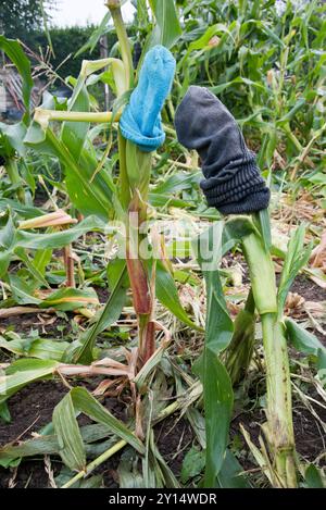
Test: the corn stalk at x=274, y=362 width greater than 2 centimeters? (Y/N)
Y
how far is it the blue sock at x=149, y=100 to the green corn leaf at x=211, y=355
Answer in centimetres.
41.3
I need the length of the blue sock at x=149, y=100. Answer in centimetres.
16.7
